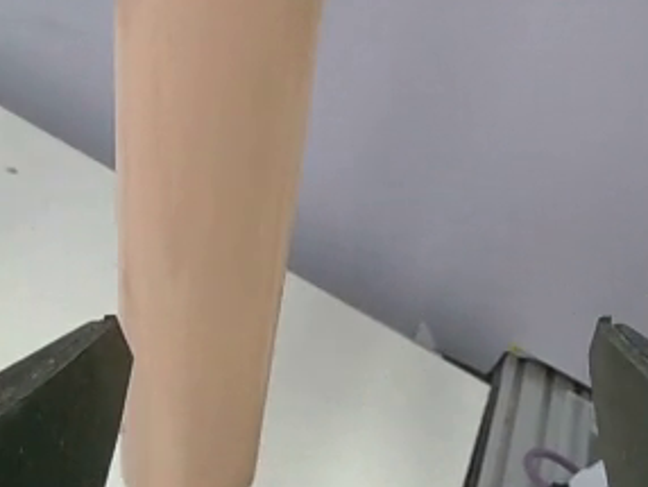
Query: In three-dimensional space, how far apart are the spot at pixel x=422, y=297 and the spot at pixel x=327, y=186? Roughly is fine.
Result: The distance from the spot at pixel x=422, y=297 to the spot at pixel x=327, y=186 is 134 millimeters.
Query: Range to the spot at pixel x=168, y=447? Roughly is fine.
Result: From the viewpoint of this photo, the spot at pixel x=168, y=447 is 192 millimeters away.
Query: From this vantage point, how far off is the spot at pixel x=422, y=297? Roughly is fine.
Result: From the viewpoint of this photo, the spot at pixel x=422, y=297 is 798 millimeters away.
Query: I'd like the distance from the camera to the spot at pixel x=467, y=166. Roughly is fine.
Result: Measured from the camera, the spot at pixel x=467, y=166 is 720 millimeters away.
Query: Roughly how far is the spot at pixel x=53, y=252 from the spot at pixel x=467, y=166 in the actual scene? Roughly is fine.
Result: The segment joining the spot at pixel x=53, y=252 and the spot at pixel x=467, y=166 has a length of 330 millimeters.
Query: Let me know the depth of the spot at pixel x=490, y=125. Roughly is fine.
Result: The spot at pixel x=490, y=125 appears at a camera distance of 696 millimeters.
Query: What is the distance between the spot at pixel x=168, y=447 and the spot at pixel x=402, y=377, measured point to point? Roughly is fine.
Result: Straight-line distance, the spot at pixel x=168, y=447 to the spot at pixel x=402, y=377: 550 millimeters.
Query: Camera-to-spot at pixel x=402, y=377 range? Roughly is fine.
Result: From where the picture was taken, the spot at pixel x=402, y=377 is about 729 millimeters away.
